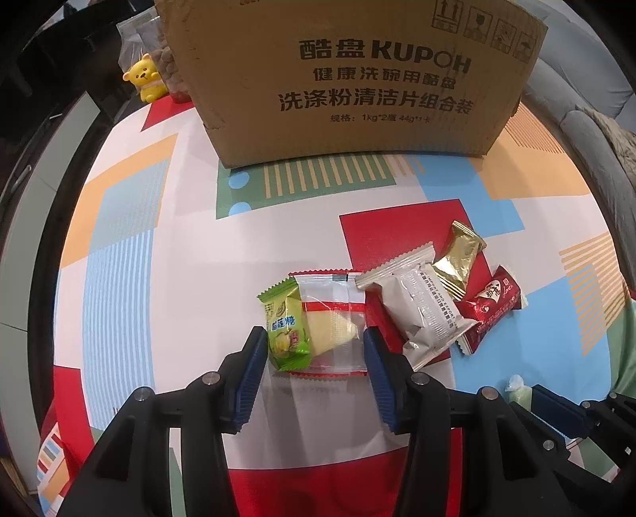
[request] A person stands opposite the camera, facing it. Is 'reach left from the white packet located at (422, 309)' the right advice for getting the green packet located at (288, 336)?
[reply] no
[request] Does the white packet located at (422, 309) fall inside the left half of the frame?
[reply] no
